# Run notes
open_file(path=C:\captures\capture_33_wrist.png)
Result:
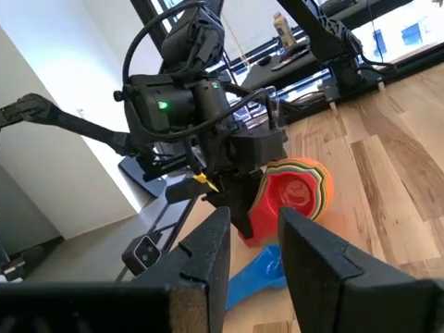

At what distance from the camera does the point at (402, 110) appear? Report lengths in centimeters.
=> About 52.2cm
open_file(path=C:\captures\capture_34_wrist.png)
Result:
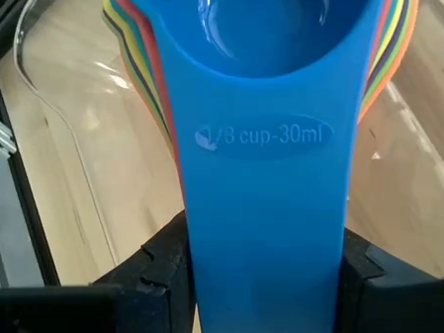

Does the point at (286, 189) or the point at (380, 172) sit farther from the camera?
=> The point at (380, 172)
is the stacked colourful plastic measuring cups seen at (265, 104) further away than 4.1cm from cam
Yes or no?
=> Yes
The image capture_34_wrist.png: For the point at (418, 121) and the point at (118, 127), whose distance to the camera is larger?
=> The point at (118, 127)
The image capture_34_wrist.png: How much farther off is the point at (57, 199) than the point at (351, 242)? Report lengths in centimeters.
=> About 22.7cm
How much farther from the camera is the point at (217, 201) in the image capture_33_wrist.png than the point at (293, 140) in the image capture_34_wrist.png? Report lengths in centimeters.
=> 30.6cm
